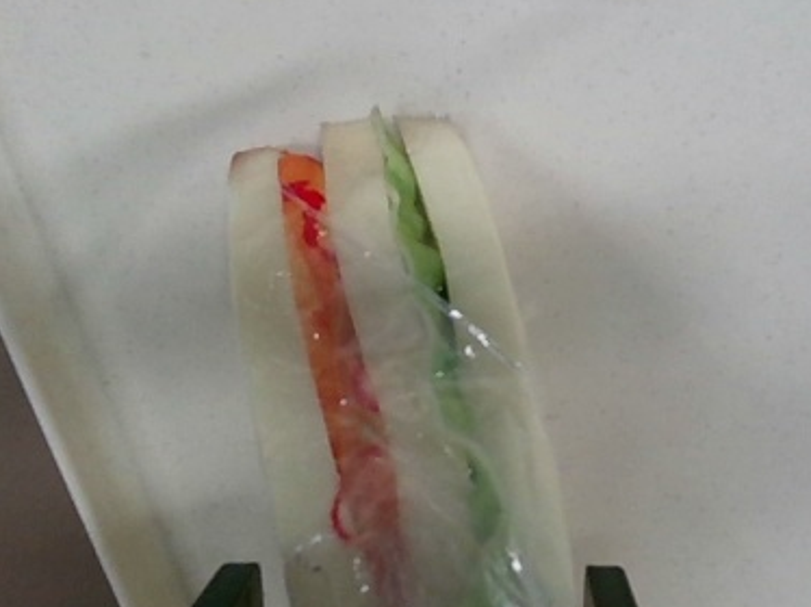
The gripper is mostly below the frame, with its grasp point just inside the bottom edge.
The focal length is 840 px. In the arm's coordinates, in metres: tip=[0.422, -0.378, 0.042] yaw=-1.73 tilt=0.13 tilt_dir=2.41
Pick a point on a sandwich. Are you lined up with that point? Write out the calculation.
Sandwich: at (397, 514)
Spot straight below the gripper: (427, 599)
Gap right in the image ≈ -0.001 m
Gap up in the image ≈ 0.027 m
Image right, in the arm's axes = (cos(yaw), sin(yaw)) = (cos(-1.73), sin(-1.73)) = (-0.159, -0.987)
Image up, in the arm's axes = (-sin(yaw), cos(yaw)) = (0.987, -0.159)
Move = gap right × image right + gap up × image up = -0.001 × (-0.159, -0.987) + 0.027 × (0.987, -0.159) = (0.027, -0.003) m
Goal = tip + move = (0.422, -0.378) + (0.027, -0.003) = (0.449, -0.381) m
Distance to move = √(0.027² + (-0.003)²) = 0.027 m
Lined up (within 0.02 m)? 0.027 ≥ 0.02, so no
